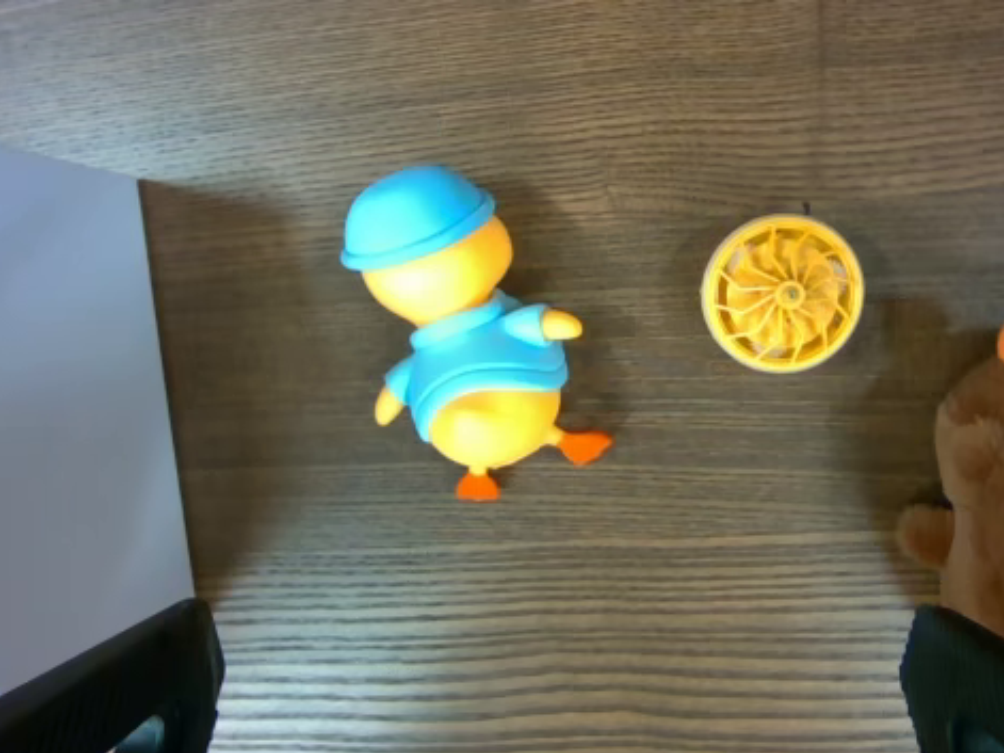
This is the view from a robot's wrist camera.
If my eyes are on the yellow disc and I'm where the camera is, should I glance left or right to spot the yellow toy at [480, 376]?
left
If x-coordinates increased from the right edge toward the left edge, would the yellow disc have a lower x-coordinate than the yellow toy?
yes
